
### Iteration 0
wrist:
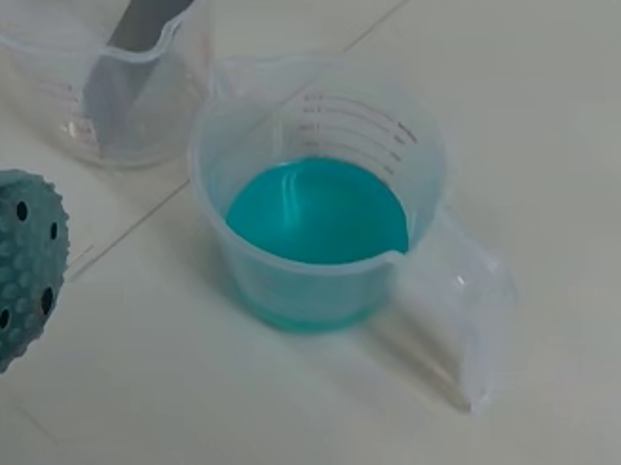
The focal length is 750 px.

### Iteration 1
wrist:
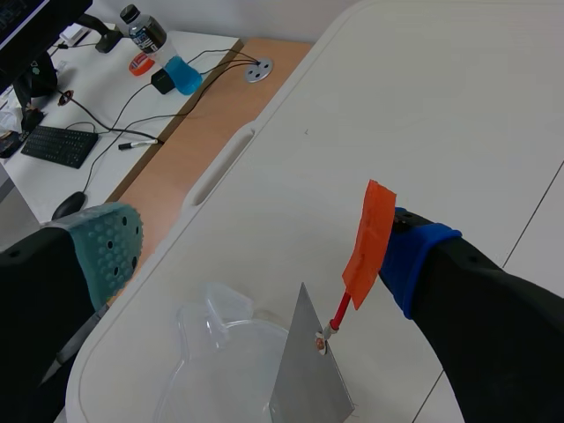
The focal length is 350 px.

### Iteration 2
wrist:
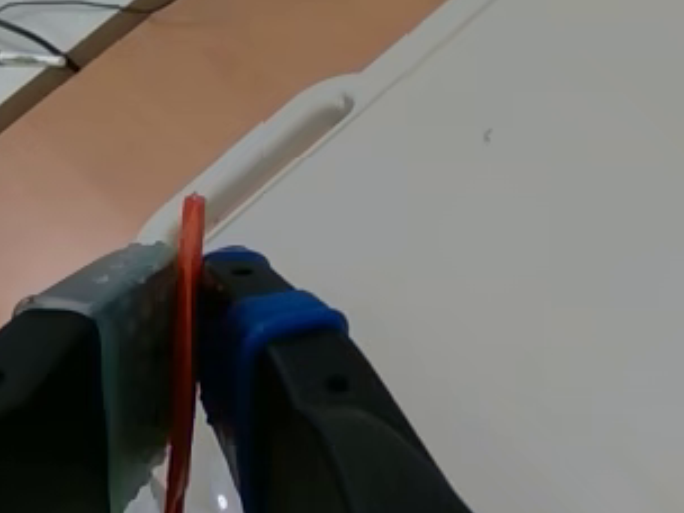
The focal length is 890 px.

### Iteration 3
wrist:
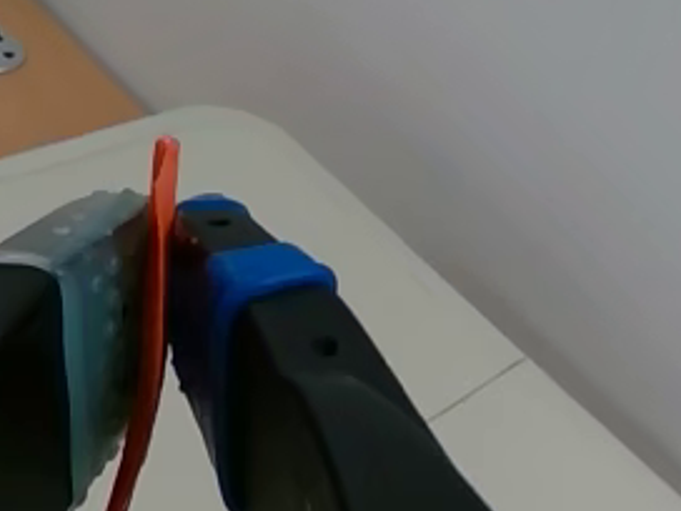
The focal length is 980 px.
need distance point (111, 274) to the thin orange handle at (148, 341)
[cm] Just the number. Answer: 1.6
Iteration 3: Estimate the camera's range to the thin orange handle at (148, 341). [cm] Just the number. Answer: 12.4
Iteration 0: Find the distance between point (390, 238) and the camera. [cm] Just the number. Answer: 32.1
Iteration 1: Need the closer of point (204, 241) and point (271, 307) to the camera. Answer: point (271, 307)
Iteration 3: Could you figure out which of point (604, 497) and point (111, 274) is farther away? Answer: point (604, 497)
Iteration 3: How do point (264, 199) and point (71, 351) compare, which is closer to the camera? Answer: point (71, 351)
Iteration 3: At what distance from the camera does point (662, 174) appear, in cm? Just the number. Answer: 65.1
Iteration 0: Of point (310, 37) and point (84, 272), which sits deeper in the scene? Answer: point (310, 37)
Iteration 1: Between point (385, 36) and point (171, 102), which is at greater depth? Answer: point (171, 102)
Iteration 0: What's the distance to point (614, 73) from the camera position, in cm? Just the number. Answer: 40.7
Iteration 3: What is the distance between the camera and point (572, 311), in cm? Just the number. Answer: 73.8
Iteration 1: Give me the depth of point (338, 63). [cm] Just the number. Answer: 36.5
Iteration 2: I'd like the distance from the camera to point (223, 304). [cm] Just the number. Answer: 11.0
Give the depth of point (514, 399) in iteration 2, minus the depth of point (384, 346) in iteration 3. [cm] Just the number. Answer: -27.6
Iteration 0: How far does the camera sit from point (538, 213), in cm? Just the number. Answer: 36.4
